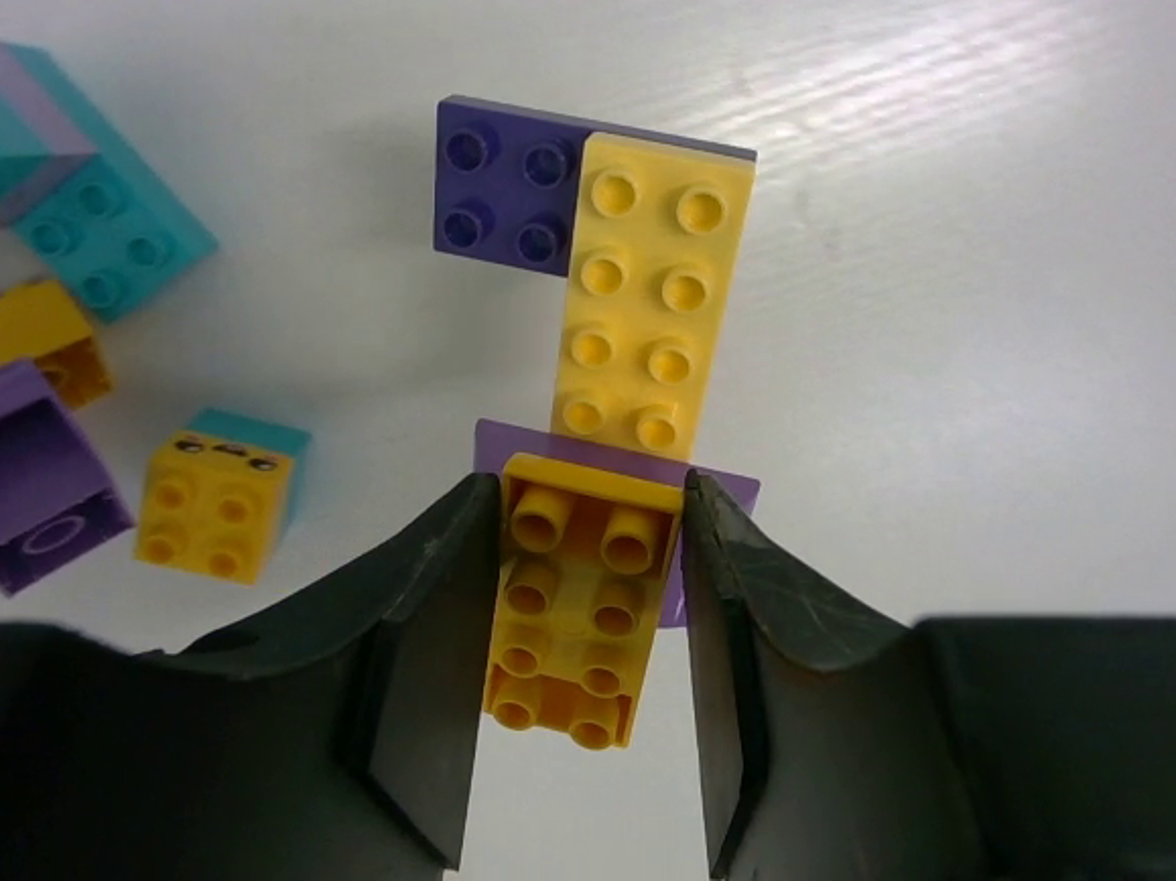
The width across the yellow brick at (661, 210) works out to 3.0 centimeters.
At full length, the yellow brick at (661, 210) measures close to 5.9 centimeters.
